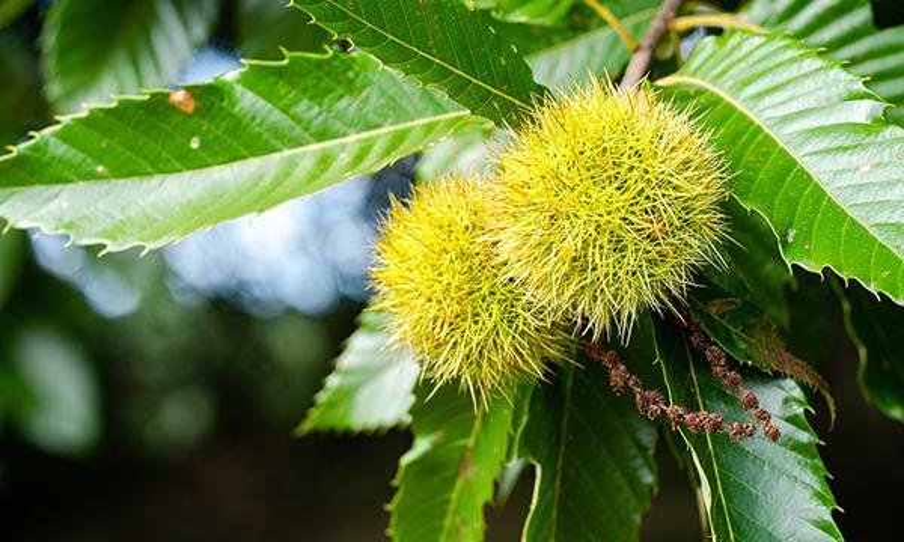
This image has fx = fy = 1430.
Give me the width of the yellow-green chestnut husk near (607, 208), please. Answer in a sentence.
The breadth of the yellow-green chestnut husk near (607, 208) is about 6.0 cm.

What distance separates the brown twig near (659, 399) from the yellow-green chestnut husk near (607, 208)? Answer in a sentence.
The 3D distance between the brown twig near (659, 399) and the yellow-green chestnut husk near (607, 208) comes to 5.4 cm.

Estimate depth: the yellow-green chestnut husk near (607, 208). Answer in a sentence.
The camera sees the yellow-green chestnut husk near (607, 208) at a depth of 34.4 cm.

